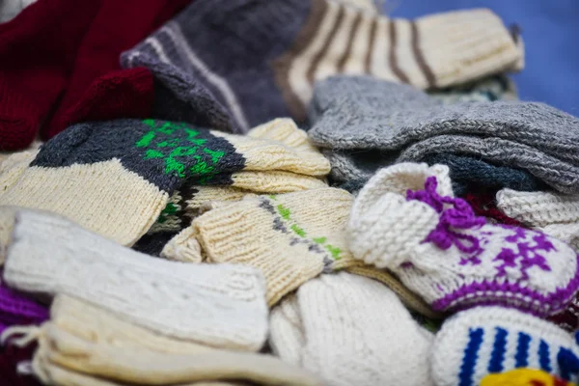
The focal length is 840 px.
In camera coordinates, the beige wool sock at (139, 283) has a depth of 21.1 inches.
